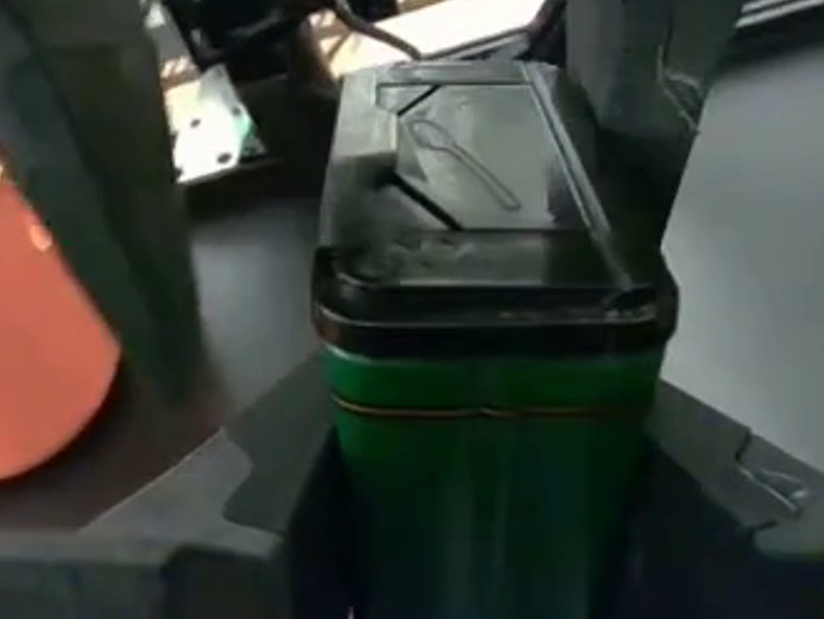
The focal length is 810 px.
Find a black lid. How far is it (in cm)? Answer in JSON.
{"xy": [484, 261], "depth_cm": 7.2}
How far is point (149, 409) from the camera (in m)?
0.358
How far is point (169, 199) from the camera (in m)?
0.120
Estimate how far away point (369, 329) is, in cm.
7.0
